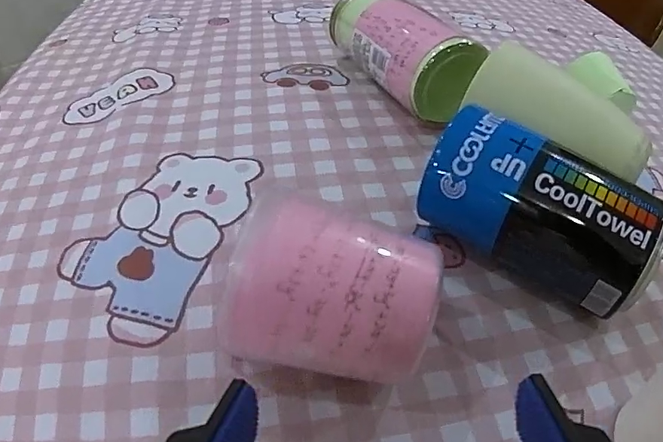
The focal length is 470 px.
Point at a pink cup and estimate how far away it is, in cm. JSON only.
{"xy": [332, 301], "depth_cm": 14.0}
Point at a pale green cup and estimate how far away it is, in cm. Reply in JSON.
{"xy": [562, 117], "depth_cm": 22.5}
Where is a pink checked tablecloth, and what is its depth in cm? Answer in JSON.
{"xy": [80, 365], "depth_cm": 16.6}
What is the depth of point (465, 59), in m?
0.274
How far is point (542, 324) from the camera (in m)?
0.212
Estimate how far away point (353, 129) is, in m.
0.300
